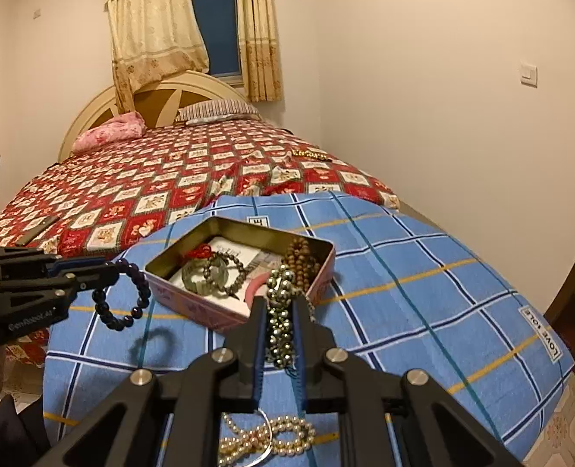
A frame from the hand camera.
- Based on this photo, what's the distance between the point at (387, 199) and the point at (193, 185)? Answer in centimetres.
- about 48.3 centimeters
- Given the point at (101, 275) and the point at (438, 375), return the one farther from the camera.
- the point at (438, 375)
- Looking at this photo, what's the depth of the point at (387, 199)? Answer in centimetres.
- about 63.4 centimeters
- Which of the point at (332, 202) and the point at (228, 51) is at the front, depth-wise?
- the point at (332, 202)
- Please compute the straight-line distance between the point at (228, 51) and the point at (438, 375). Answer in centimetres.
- about 253.7 centimeters
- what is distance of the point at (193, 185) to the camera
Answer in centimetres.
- about 61.1 centimeters
